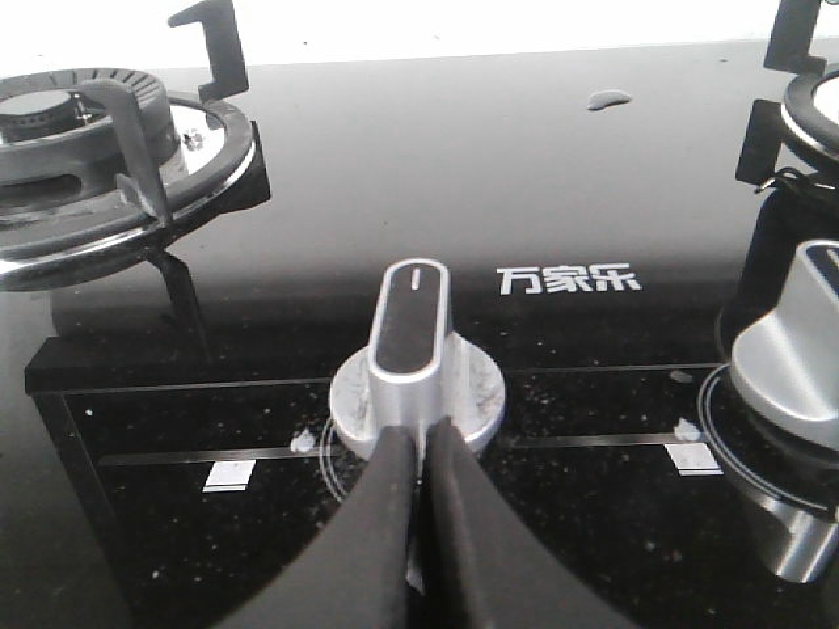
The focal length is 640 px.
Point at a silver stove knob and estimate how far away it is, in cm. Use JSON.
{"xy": [417, 374], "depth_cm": 12.6}
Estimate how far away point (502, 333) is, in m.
0.205
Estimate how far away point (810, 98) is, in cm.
31.7
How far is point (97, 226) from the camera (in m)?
0.256
